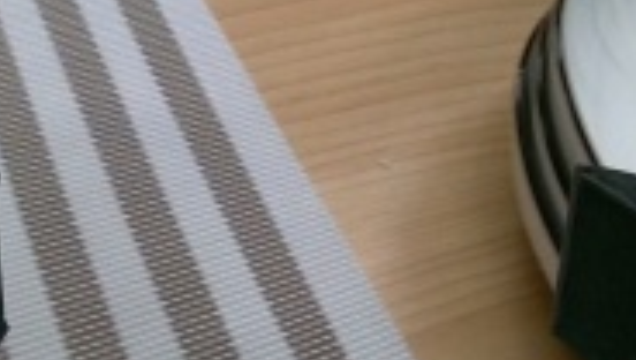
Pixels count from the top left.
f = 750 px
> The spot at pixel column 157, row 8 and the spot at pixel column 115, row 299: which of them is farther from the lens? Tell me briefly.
The spot at pixel column 157, row 8 lies farther out.
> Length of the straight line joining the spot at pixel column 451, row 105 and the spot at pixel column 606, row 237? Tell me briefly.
Just about 13.6 centimetres.
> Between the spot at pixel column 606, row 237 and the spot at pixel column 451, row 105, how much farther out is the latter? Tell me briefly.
13.3 centimetres more distance.
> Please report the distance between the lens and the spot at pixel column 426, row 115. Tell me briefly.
I'd say 22.1 centimetres.
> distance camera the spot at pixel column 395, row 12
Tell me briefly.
Estimated at 24.4 centimetres.
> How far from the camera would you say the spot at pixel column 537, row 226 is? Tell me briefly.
It's about 17.1 centimetres away.
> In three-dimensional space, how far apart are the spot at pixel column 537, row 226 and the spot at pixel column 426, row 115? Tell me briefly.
Just about 6.0 centimetres.
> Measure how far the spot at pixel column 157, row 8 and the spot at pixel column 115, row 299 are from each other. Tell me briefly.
About 9.5 centimetres.
